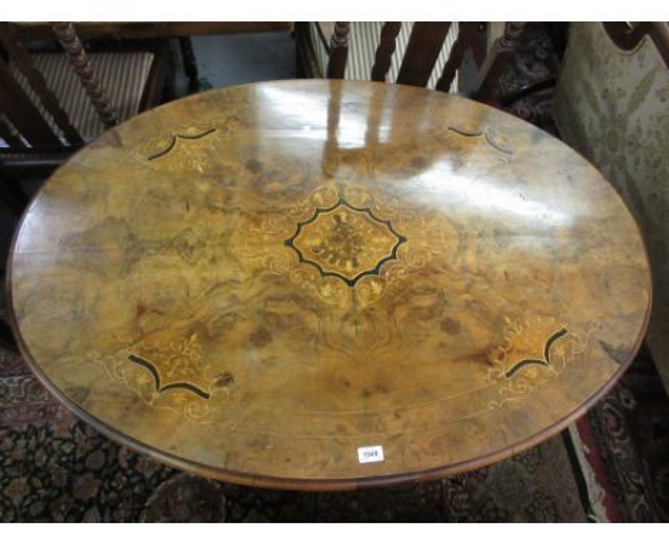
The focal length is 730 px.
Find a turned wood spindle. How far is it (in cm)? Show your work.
Pixel: (85, 72)
Endpoints: (59, 23), (113, 125)
Apparent span = √((113 - 59)² + (125 - 23)²) = 115 px
True span ≈ 27.0 cm
Depth = focal length × true span / apparent span = 730 × 27.0 / 115 = 171.4 cm
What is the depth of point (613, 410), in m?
1.986
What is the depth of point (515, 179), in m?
1.558
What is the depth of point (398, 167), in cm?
157.3
